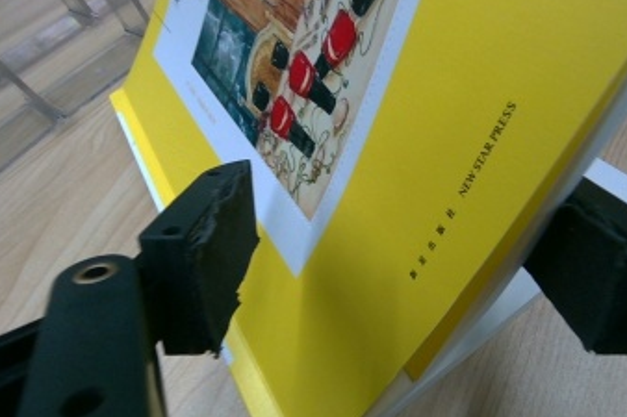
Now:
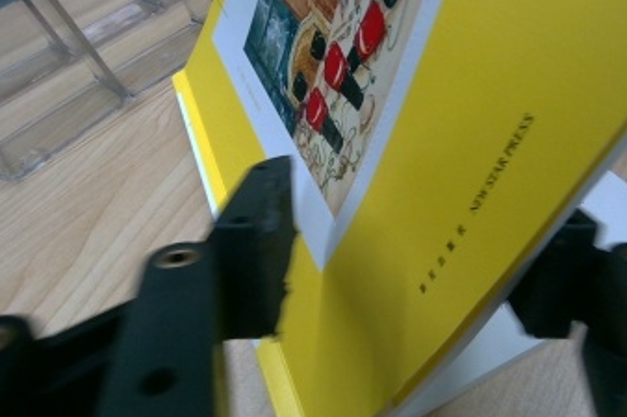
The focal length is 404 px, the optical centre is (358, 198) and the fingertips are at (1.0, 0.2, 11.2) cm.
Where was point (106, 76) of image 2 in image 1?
[34, 101]
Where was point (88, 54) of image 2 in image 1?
[8, 78]
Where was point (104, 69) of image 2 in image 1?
[30, 94]
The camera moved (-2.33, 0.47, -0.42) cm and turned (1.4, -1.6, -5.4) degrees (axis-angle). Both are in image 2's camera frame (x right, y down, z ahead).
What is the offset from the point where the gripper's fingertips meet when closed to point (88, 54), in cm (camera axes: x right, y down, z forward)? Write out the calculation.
In image 1: (8, 78)
Lens distortion: small
Without the rotation = (8, 78) rotated by (-1.4, 1.6, 5.4) degrees = (42, 60)
Parallax in x = 42 - 88 = -46 px
Pixels from centre = 42 - 358 = -316 px
Depth = (focal length * move right - pixels from centre * move ahead) / parallax = (404 * (-2.33) - (-316) * (-0.42)) / (-46) = (-941.32 - 132.72) / (-46) = -1074.04 / (-46) = 23.3 cm
Right of the camera ~ -15.8 cm
Down from the camera ~ -8.4 cm
Offset = (right, down, depth) - fingertips = (-15.8, -8.4, 23.3) - (1.0, 0.2, 11.2) = (-16.8, -8.6, 12.1) cm
Between the fingers? no
